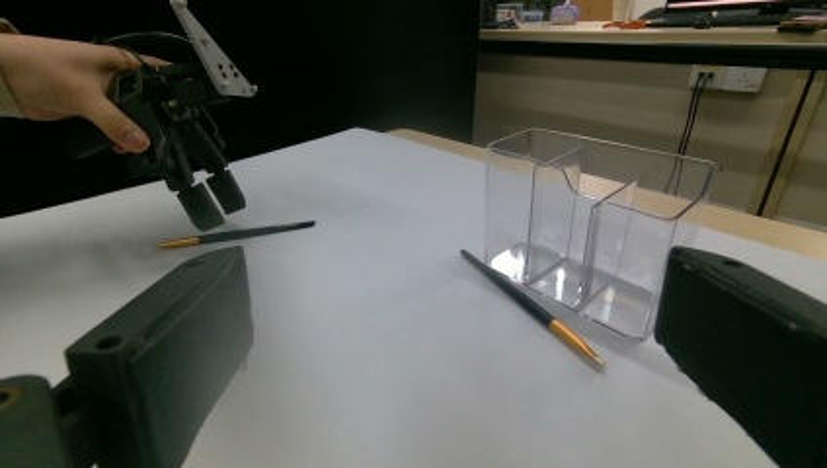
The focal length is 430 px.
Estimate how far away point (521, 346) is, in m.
0.262
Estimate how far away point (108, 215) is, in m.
0.471
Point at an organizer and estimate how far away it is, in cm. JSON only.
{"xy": [595, 201], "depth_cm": 24.3}
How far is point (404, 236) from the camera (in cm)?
39.4
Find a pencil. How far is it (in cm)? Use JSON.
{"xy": [533, 307], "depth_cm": 28.5}
